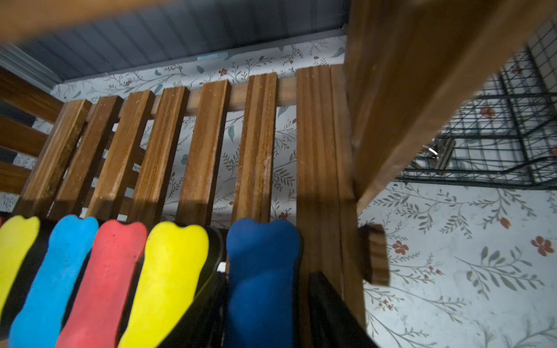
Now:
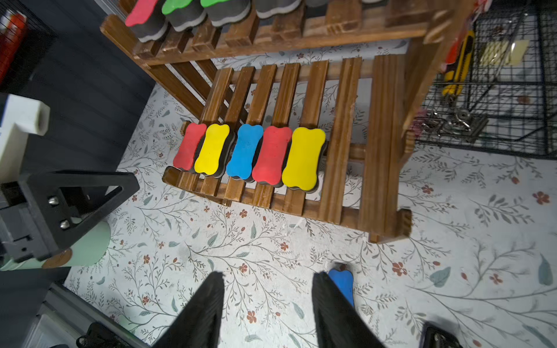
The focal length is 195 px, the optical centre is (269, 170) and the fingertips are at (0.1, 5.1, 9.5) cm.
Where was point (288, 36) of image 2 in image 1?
out of view
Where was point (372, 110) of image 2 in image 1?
[301, 168]
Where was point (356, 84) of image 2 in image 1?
[271, 120]
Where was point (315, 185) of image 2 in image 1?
out of view
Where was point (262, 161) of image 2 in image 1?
[80, 313]
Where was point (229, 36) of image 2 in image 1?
out of view
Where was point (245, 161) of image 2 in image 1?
[50, 313]
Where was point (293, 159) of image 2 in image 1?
[141, 308]
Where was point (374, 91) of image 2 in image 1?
[302, 129]
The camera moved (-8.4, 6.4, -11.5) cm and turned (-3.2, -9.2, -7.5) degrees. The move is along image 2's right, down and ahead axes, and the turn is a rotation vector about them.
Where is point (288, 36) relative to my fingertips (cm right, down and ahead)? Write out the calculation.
Same point in image 1: out of view, so can't triangulate
Depth by eye: about 15.4 cm
Right of the camera: about 1.5 cm
Down from the camera: about -9.8 cm
Offset = (right, down, depth) - fingertips = (1.5, -9.8, 15.4) - (0.1, 5.1, 9.5) = (1.4, -14.9, 5.9) cm
If I closed now, would that point be between the fingertips? no
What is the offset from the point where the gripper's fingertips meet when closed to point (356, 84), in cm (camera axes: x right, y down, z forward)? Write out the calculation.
Same point in image 1: (271, 120)
Lens distortion: small
Without the rotation = (271, 120) rotated by (3.2, 9.2, 7.5) degrees = (310, 110)
Disparity in x = 310 - 356 = -46 px
Pixels from centre = 310 - 269 = 41 px
Depth = (focal length * move right - pixels from centre * move ahead) / disparity = (195 * (-8.4) - 41 * (-11.5)) / (-46) = (-1638 - (-471.5)) / (-46) = -1166.5 / (-46) = 25.4 cm
Right of the camera: about 11.3 cm
Down from the camera: about -10.4 cm
Offset = (right, down, depth) - fingertips = (11.3, -10.4, 25.4) - (0.1, 5.1, 9.5) = (11.2, -15.5, 15.9) cm
If I closed now, would that point be between the fingertips? no
